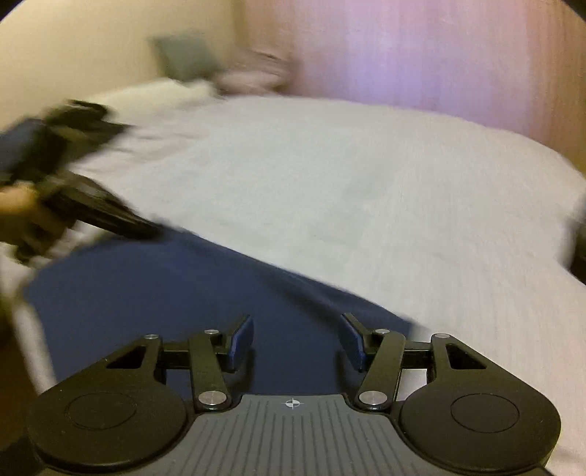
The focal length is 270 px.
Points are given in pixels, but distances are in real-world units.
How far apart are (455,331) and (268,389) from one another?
15.4 centimetres

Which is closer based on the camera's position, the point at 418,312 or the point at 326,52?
the point at 418,312

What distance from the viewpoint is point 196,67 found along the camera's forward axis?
1395mm

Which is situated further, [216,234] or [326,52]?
[326,52]

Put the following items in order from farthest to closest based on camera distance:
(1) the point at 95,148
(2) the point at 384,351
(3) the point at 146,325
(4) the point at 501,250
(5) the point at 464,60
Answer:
(5) the point at 464,60 > (1) the point at 95,148 > (4) the point at 501,250 > (3) the point at 146,325 > (2) the point at 384,351

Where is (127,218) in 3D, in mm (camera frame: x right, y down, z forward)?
(-186, -39, 269)

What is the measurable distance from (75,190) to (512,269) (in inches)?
19.39

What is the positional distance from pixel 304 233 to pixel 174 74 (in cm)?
166.7

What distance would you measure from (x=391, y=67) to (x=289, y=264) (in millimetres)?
1733

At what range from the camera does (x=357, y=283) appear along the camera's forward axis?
9.32 inches

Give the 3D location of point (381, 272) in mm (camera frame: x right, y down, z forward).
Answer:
(87, 18, 246)

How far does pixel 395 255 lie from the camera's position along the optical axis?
26.4 cm

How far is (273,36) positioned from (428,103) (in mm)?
1218

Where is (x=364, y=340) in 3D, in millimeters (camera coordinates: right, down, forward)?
(28, 33, 95)

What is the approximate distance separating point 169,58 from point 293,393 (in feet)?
6.004

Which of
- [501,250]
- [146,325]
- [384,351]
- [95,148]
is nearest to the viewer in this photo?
[384,351]

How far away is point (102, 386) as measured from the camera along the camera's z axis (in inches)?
2.02

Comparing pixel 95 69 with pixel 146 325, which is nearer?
pixel 146 325

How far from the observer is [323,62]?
1515 mm

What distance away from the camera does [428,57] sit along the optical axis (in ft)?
3.884

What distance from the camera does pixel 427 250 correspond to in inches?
10.44

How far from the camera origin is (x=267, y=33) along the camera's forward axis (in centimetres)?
153.6

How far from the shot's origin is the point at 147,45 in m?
1.089
